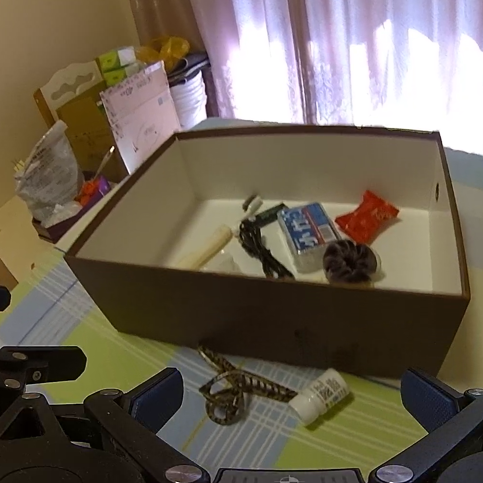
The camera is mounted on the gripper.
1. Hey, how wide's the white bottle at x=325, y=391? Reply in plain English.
The white bottle at x=325, y=391: about 1.0 in.
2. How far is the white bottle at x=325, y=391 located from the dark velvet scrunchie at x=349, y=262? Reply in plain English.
Around 5.2 in, point to point.
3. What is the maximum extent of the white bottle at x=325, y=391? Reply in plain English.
close to 1.8 in
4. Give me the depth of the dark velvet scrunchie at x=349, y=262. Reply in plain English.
The dark velvet scrunchie at x=349, y=262 sits about 13.5 in away.
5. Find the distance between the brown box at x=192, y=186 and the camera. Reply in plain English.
Roughly 18.6 in.
